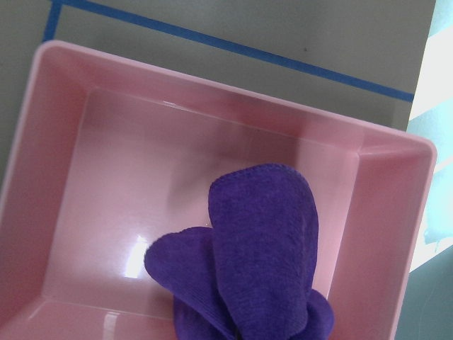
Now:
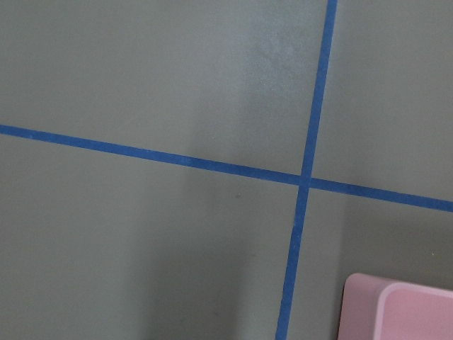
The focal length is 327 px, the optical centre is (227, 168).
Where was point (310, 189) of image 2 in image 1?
[63, 5]
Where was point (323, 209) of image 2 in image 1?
[73, 25]
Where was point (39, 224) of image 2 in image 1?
out of view
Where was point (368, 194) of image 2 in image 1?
[117, 15]
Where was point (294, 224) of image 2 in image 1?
[43, 36]
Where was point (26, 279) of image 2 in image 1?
out of view
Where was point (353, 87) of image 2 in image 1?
out of view
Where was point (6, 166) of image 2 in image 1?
out of view
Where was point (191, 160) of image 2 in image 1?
out of view
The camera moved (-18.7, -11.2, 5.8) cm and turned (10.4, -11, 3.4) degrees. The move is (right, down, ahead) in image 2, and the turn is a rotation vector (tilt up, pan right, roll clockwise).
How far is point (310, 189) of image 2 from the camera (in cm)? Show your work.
Match in image 1: (63, 5)
Lens distortion: small
Without the rotation = (63, 5) rotated by (-10.4, 11, -3.4) degrees = (137, 89)
Parallax in x = 137 − 310 = -173 px
Pixels from centre = 137 − 227 = -90 px
Depth = (focal length × move right − pixels from centre × move ahead) ÷ parallax = (327 × (-18.7) − (-90) × 5.8) ÷ (-173) = (-6114.9 − (-522)) ÷ (-173) = -5592.9 ÷ (-173) = 32.3 cm
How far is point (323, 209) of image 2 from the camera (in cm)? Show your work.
Match in image 1: (73, 25)
Lens distortion: small
Without the rotation = (73, 25) rotated by (-10.4, 11, -3.4) degrees = (145, 105)
Parallax in x = 145 − 323 = -178 px
Pixels from centre = 145 − 227 = -82 px
Depth = (focal length × move right − pixels from centre × move ahead) ÷ parallax = (327 × (-18.7) − (-82) × 5.8) ÷ (-178) = (-6114.9 − (-475.6)) ÷ (-178) = -5639.3 ÷ (-178) = 31.7 cm
